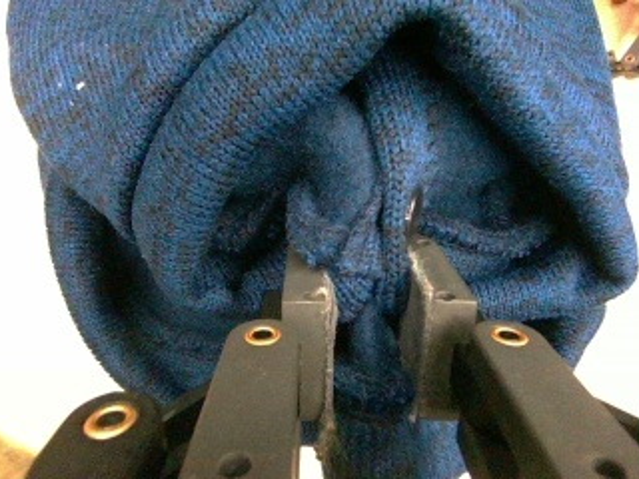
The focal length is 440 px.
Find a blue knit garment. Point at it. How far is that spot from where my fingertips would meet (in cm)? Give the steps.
Where the fingertips would meet: at (358, 268), depth ≈ 11.4 cm
Blue knit garment: at (246, 124), depth ≈ 7.2 cm
Ahead = object depth − fingertip depth = 7.2 − 11.4 = -4.2 cm
Right of the fingertips ≈ -2.2 cm
Down from the fingertips ≈ -2.6 cm
Total distance = √(ahead² + right² + down²) = √((-4.2)² + (-2.2)² + (-2.6)²) = 5.4 cm
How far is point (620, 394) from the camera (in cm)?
27.2
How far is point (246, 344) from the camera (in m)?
0.069
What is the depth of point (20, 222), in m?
0.254
